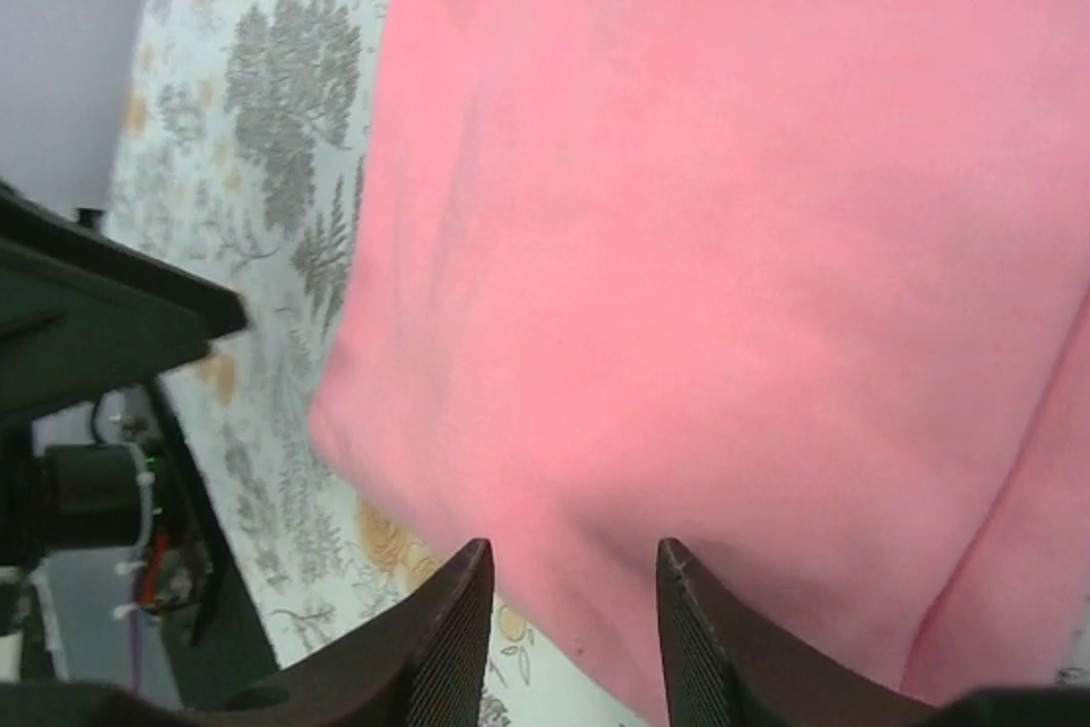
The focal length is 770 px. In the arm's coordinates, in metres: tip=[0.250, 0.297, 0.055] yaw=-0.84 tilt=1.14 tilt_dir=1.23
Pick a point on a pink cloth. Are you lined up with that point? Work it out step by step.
Pink cloth: at (804, 276)
Going straight down, the gripper lands at: (633, 551)
Gap right in the image ≈ 0.039 m
Gap up in the image ≈ 0.051 m
Image right, in the arm's axes = (cos(yaw), sin(yaw)) = (cos(-0.84), sin(-0.84)) = (0.667, -0.745)
Image up, in the arm's axes = (-sin(yaw), cos(yaw)) = (0.745, 0.667)
Move = gap right · image right + gap up · image up = 0.039 · (0.667, -0.745) + 0.051 · (0.745, 0.667) = (0.064, 0.005) m
Target = tip + move = (0.250, 0.297) + (0.064, 0.005) = (0.314, 0.302) m
Length of the move = √(0.064² + 0.005²) = 0.064 m
Lined up (within 0.02 m)? 0.064 ≥ 0.02, so no
